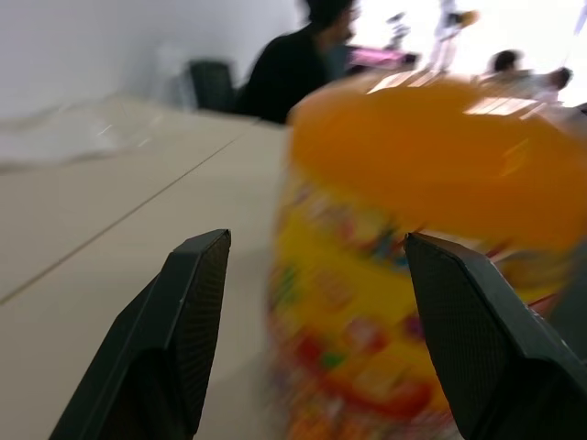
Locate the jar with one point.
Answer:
[431,156]

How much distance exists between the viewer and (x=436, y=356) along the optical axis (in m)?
0.081

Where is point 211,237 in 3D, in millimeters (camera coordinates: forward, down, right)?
(90, 4, -20)

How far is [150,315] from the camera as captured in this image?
6.3cm

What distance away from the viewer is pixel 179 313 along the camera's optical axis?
0.205 ft

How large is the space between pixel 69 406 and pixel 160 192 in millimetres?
431

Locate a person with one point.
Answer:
(293, 74)

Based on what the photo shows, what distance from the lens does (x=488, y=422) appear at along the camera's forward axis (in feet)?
0.208

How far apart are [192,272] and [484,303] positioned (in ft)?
0.179

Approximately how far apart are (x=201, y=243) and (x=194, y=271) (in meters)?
0.015

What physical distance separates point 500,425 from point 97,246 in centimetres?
35.0

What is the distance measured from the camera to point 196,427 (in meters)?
0.068

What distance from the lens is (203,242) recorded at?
0.282 feet

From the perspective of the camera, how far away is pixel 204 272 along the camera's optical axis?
76mm

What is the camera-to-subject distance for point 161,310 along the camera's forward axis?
0.063 m

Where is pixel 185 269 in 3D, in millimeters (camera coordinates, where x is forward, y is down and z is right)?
(72, 10, -21)
